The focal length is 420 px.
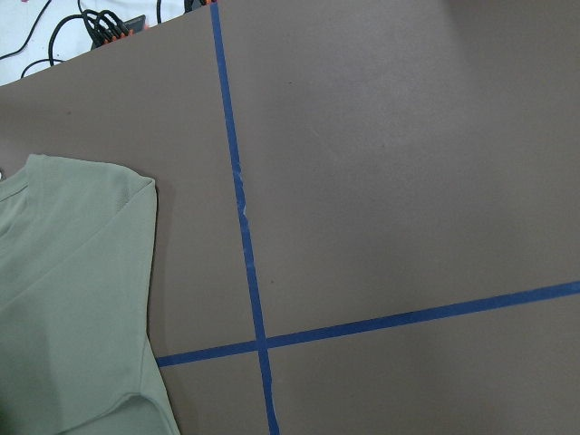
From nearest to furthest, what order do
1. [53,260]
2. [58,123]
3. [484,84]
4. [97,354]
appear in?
[484,84] → [97,354] → [53,260] → [58,123]

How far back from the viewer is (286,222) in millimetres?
427

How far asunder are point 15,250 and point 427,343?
48.6 cm

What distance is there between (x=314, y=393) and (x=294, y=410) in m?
0.025

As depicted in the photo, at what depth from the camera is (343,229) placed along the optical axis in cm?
40.9

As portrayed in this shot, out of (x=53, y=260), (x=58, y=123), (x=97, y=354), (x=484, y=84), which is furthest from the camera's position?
(x=58, y=123)

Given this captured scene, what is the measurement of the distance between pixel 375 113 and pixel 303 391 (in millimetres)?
278

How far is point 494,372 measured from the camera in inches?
13.78

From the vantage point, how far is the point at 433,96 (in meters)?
0.411

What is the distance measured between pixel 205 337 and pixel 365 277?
0.173 m

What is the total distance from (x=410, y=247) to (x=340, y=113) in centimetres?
15.5

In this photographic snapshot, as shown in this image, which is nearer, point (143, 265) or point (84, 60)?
point (143, 265)

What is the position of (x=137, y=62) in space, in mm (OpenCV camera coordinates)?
(-192, -192, 524)

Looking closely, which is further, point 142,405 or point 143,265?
point 143,265

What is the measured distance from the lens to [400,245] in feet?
1.285

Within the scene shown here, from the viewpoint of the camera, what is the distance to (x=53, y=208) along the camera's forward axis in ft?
1.680

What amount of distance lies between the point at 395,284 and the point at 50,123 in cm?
47.5

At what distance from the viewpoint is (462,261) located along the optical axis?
1.226 feet

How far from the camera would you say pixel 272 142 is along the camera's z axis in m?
0.450

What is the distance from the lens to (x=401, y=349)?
0.373 m

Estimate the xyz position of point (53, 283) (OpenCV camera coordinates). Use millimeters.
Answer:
(-278, 78, 488)

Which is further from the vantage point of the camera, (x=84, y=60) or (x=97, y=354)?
(x=84, y=60)

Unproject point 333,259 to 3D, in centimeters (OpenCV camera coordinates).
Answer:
(4.1, 4.2, 40.6)
